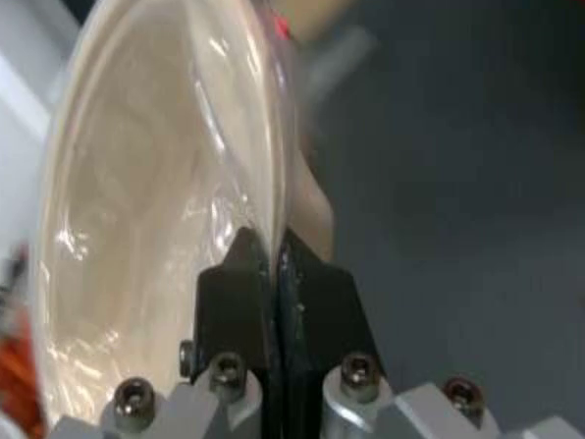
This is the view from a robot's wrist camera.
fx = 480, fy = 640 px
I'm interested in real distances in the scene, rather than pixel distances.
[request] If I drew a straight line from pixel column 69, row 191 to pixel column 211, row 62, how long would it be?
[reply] ~76 mm
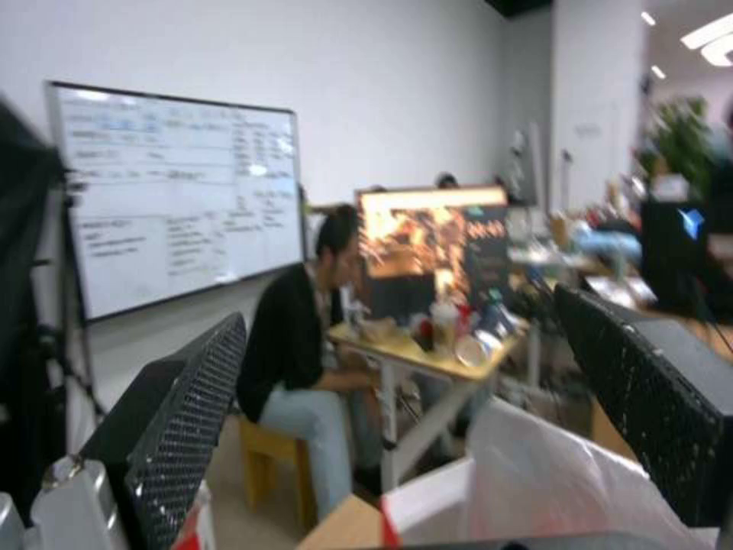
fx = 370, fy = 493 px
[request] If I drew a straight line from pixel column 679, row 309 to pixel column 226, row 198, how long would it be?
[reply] ~2349 mm
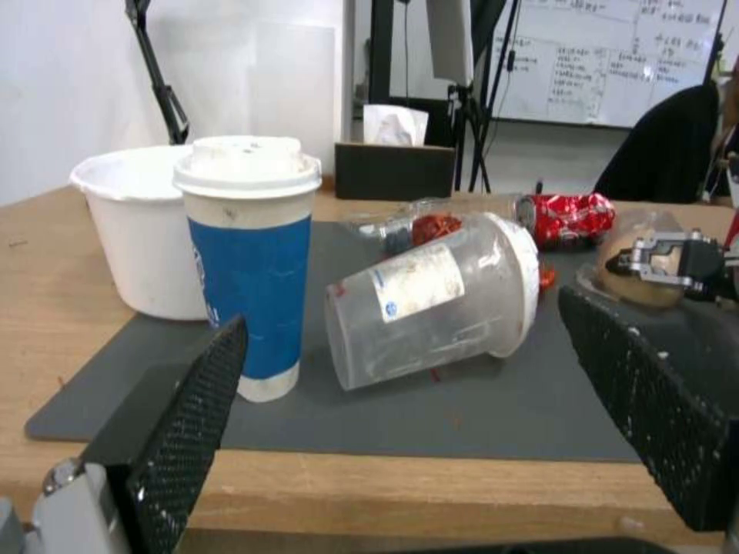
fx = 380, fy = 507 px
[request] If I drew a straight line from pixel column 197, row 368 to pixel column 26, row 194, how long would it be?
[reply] ~979 mm
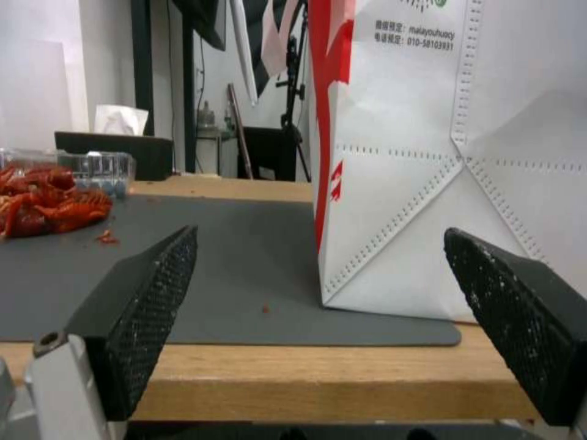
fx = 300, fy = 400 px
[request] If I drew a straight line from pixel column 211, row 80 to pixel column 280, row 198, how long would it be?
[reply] ~2125 mm
